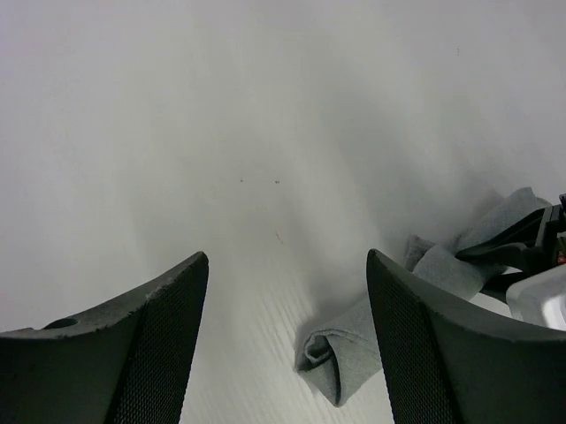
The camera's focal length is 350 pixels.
1. closer to camera: the spot at pixel (72, 215) or the spot at pixel (109, 321)?
1: the spot at pixel (109, 321) 2: the spot at pixel (72, 215)
1
2. Range to the spot at pixel (65, 77)?
1: 254 mm 2: 438 mm
1
3. Find the depth of the napkin at (340, 359).
1: 101 mm 2: 159 mm 3: 251 mm 4: 395 mm
3
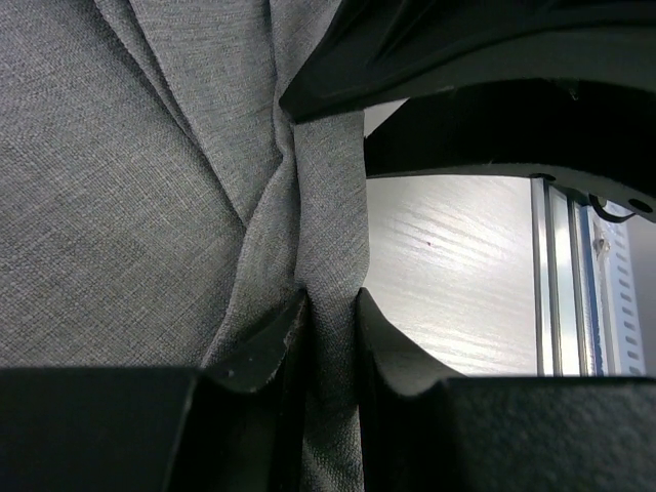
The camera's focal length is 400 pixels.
4. closer to camera: the napkin at (123, 205) or the spot at pixel (418, 282)?
1: the napkin at (123, 205) 2: the spot at pixel (418, 282)
1
5. Range to the spot at pixel (85, 261)?
1: 57 mm 2: 27 mm 3: 120 mm
3
6. Find the depth of the spot at pixel (420, 135).
1: 85 mm 2: 162 mm
2
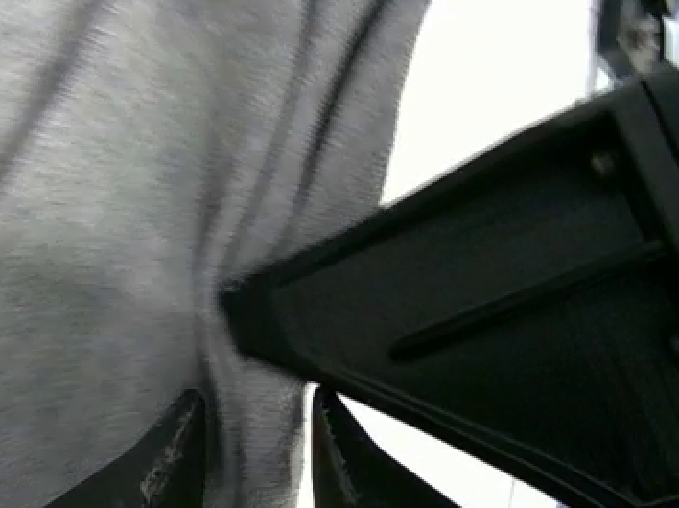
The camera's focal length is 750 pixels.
7. closer to camera: the napkin at (18, 152) or the spot at pixel (342, 114)?
1: the napkin at (18, 152) 2: the spot at pixel (342, 114)
1
8. Range to the spot at pixel (66, 271)?
1: 122 mm 2: 78 mm 3: 33 mm 4: 51 mm
1
9. Find the depth of the spot at pixel (678, 148).
1: 220 mm 2: 101 mm 3: 149 mm
2
